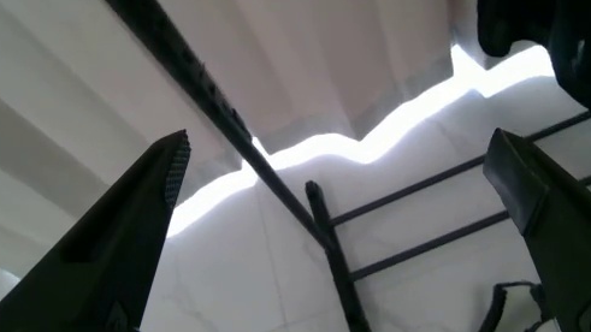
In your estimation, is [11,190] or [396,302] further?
[11,190]

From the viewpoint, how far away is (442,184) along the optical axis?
89.0 centimetres

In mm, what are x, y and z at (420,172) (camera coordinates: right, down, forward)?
(299, 16, 925)

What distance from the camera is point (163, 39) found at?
384 millimetres

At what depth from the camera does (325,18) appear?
0.84 m

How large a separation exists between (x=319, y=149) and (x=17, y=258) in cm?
91.9

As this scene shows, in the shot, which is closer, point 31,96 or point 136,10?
point 136,10

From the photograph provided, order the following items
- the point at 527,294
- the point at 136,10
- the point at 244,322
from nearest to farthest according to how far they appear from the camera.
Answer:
the point at 136,10, the point at 527,294, the point at 244,322

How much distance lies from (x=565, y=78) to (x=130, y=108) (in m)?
0.86

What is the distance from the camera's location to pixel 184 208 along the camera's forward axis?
1.10m

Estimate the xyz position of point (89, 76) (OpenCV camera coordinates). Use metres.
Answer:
(-0.436, -0.190, 0.833)

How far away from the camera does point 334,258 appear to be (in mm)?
853

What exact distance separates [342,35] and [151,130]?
51.3 cm

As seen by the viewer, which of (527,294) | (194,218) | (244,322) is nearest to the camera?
(527,294)

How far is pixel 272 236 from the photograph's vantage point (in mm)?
968

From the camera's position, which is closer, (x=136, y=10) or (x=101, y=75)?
(x=136, y=10)

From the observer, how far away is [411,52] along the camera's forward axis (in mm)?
963

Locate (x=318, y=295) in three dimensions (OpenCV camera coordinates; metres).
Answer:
(0.051, 0.281, 0.858)

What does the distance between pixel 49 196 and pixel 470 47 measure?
1140mm

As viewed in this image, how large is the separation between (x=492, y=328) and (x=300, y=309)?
37.9 cm

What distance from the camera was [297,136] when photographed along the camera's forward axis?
108.6 centimetres

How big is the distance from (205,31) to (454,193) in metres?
0.65

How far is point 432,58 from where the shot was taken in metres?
0.99
